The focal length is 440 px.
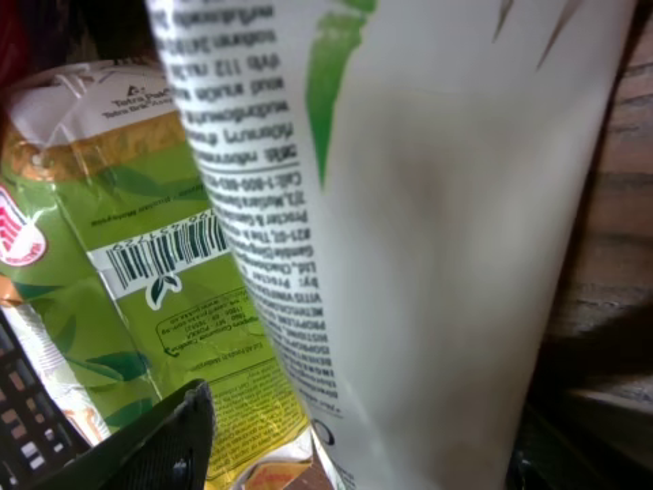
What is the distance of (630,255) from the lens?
0.221 feet

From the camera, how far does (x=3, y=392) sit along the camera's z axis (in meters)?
0.40

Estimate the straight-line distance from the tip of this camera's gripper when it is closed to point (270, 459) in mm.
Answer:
59

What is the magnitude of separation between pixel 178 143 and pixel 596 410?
0.316ft

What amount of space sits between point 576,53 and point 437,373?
0.147ft

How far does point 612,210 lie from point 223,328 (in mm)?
95

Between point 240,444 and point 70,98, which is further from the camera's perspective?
point 240,444

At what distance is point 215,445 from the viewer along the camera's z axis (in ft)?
0.42

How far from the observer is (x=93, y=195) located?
81 millimetres

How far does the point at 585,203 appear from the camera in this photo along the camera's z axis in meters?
0.07

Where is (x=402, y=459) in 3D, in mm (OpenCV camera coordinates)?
(12, 32, 66)

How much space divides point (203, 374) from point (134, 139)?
6.7 centimetres

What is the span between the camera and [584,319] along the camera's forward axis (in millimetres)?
77

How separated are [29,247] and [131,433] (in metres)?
0.04

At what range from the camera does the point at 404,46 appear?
0.04 meters

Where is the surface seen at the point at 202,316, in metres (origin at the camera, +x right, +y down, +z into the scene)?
(-0.032, 0.018, 0.116)

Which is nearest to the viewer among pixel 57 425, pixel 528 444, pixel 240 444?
pixel 528 444

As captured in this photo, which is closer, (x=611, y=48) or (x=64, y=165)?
(x=611, y=48)

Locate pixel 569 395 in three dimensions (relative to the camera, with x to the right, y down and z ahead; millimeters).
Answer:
(49, 30, 85)

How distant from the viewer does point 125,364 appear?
110 mm

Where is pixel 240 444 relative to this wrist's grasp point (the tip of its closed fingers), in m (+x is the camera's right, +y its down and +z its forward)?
(-0.031, 0.024, 0.036)

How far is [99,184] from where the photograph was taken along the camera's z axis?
0.08 metres

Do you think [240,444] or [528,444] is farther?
[240,444]

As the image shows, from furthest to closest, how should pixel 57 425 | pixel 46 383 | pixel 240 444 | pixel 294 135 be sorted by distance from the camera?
pixel 57 425
pixel 240 444
pixel 46 383
pixel 294 135

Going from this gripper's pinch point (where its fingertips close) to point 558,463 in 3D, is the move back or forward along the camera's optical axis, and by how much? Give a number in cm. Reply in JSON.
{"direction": "back", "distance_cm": 2.8}

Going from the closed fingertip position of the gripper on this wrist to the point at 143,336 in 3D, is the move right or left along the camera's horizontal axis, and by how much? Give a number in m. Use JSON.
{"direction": "left", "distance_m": 0.050}
